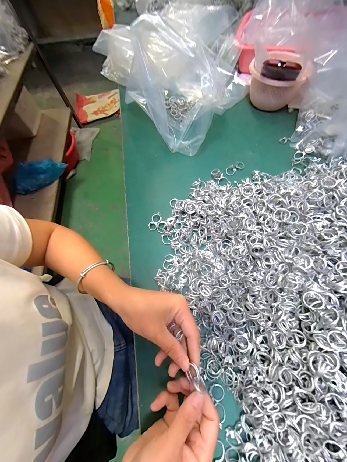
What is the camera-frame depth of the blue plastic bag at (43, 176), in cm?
105.2
